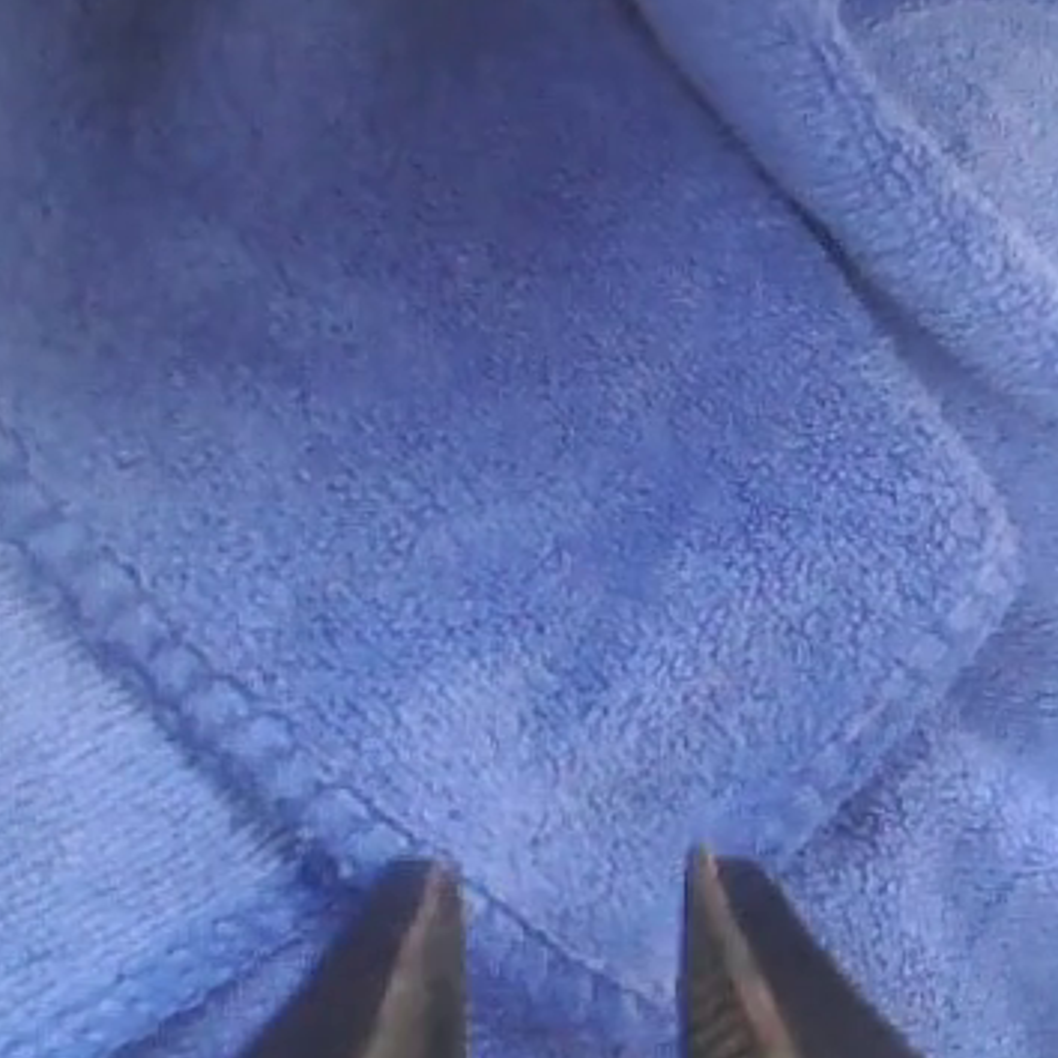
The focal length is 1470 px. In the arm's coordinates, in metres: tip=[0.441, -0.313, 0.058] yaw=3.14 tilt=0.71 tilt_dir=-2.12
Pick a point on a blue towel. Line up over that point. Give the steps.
Blue towel: at (551, 407)
Where the gripper would land: (451, 957)
Offset right in the picture ~ 0.011 m
Offset up in the picture ~ 0.059 m
Picture right, in the arm's axes = (cos(yaw), sin(yaw)) = (cos(3.14), sin(3.14)) = (-1.000, 0.002)
Picture up, in the arm's axes = (-sin(yaw), cos(yaw)) = (-0.002, -1.000)
Move = offset right * picture right + offset up * picture up = 0.011 * (-1.000, 0.002) + 0.059 * (-0.002, -1.000) = (-0.011, -0.059) m
Goal = tip + move = (0.441, -0.313) + (-0.011, -0.059) = (0.430, -0.372) m
Length of the move = sqrt((-0.011)**2 + (-0.059)**2) = 0.060 m
Lined up to begin with (within 0.02 m)? 0.060 >= 0.02, so no
